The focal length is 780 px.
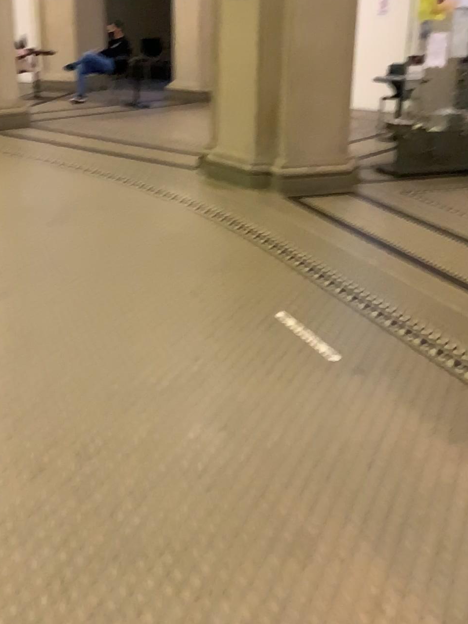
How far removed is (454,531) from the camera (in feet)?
7.80

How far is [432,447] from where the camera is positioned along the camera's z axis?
281 centimetres

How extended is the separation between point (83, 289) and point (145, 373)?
103cm

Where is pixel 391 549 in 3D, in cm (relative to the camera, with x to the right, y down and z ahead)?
(45, 68, 230)

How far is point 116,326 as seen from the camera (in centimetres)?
373

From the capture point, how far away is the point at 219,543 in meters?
2.31

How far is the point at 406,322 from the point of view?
3.86 metres

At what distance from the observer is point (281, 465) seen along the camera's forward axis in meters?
2.68

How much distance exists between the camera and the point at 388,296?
417 centimetres

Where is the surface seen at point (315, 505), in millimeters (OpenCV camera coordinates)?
(250, 598, 2473)

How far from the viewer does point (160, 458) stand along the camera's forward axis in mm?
2701

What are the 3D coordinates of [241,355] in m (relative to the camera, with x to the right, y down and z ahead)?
(0.03, 0.19, 3.48)

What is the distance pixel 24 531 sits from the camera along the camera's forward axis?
2.33 meters

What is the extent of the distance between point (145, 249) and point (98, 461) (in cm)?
227
